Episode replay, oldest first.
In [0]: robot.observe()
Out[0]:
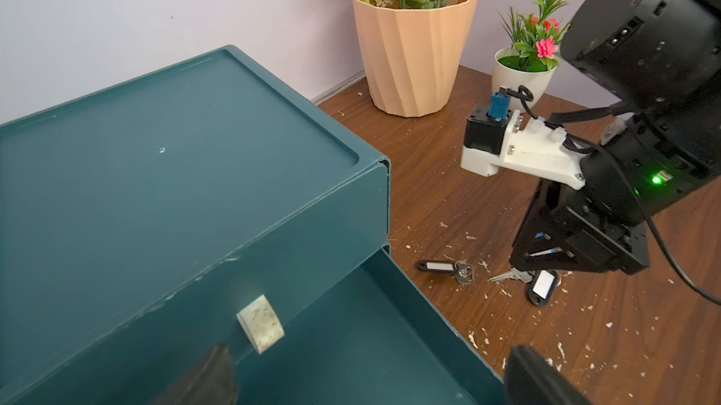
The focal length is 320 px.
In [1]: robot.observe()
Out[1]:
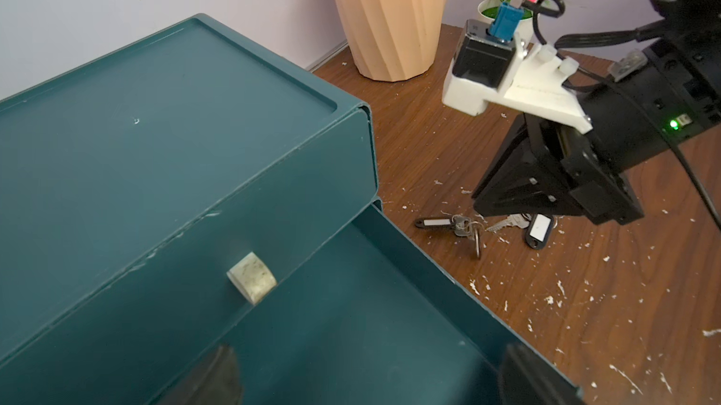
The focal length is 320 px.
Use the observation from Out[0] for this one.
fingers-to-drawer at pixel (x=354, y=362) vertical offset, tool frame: down by 14.2 cm
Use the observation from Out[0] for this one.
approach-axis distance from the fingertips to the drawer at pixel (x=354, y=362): 9.1 cm
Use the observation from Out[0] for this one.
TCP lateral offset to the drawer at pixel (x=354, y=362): left by 0.9 cm
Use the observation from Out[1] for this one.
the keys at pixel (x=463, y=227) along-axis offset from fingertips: 23.7 cm
